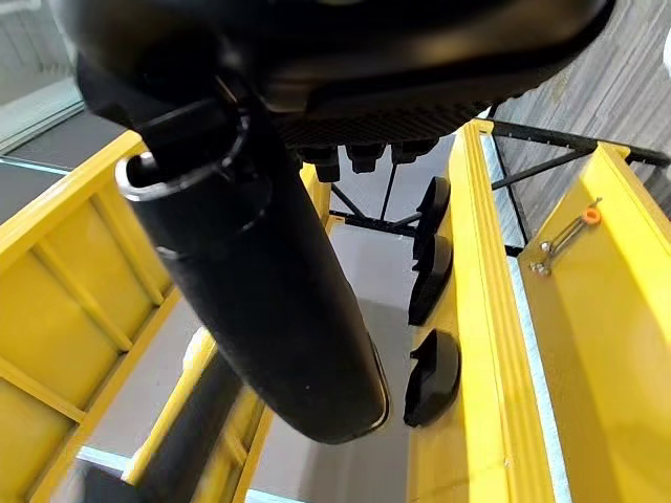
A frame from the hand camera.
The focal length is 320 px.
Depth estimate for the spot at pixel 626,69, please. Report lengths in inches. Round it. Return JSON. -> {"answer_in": 42}
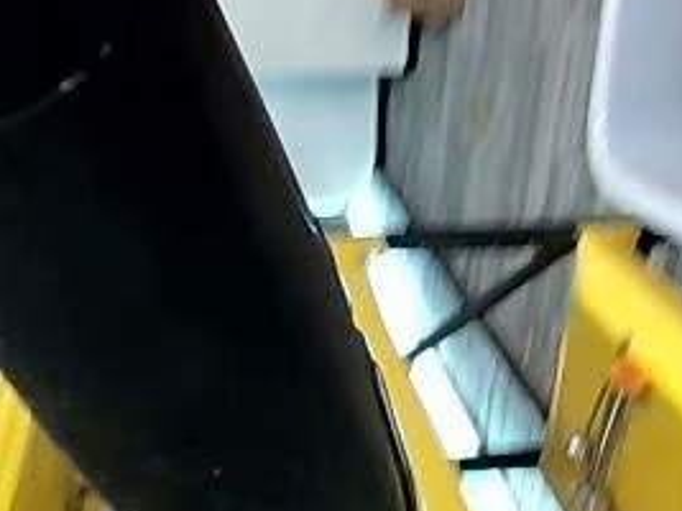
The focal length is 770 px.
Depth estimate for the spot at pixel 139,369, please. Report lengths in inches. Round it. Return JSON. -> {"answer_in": 3}
